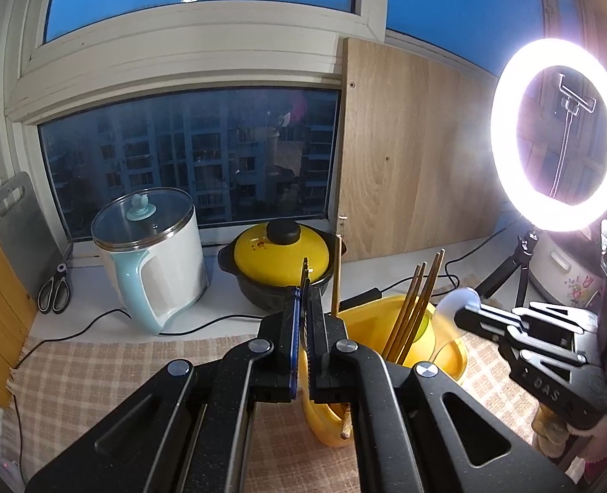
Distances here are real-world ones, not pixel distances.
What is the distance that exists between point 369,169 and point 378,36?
25.3 centimetres

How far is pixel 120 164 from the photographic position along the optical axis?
388mm

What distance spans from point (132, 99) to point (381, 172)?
472 millimetres

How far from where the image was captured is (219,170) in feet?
1.515

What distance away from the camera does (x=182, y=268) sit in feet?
1.098

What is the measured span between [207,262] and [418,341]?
388mm

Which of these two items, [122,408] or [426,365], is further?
[426,365]

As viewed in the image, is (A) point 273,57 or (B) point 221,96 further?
(B) point 221,96

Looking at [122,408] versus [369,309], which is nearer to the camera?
[122,408]

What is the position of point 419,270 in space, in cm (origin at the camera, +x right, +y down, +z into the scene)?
(11.5, 2.5, 23.9)

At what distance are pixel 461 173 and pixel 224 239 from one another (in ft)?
1.778

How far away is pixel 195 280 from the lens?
1.219 ft

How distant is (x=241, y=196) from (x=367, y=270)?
0.958 feet

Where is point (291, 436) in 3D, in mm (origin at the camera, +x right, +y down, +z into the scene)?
(-13, 219, 238)

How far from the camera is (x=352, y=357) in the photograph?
0.243ft

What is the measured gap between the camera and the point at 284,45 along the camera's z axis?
0.998 feet

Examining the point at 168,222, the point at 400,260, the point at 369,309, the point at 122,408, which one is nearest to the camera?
the point at 122,408

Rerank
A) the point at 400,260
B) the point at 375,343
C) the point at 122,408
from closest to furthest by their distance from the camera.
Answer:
the point at 122,408 < the point at 375,343 < the point at 400,260

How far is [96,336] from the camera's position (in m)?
0.295

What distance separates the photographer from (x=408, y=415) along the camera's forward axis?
6.0cm

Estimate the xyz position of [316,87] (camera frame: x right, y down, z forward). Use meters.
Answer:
(0.024, -0.281, 0.396)

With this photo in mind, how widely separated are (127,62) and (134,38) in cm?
4.1

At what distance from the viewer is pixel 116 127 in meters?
0.344
